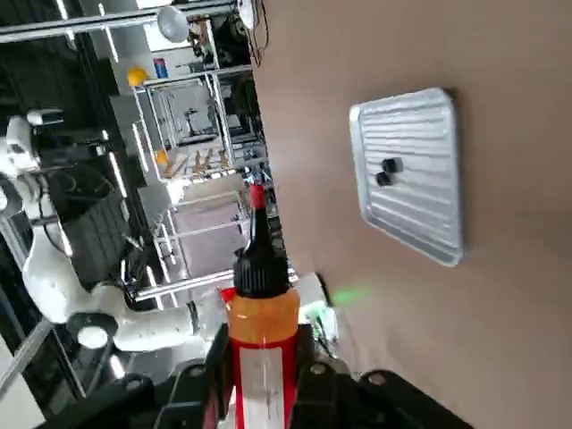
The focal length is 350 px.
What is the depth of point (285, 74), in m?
0.964
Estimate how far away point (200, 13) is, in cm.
134.5
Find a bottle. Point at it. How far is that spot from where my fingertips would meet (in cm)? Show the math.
Where the fingertips would meet: at (268, 337), depth ≈ 15.6 cm
Bottle: at (263, 308), depth ≈ 12.6 cm
Ahead = object depth - fingertip depth = 12.6 - 15.6 = -3.0 cm
Right of the fingertips ≈ 0.0 cm
Down from the fingertips ≈ -2.1 cm
Straight-line distance = √(ahead² + right² + down²) = √((-3.0)² + 0.0² + (-2.1)²) = 3.7 cm
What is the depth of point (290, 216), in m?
1.368
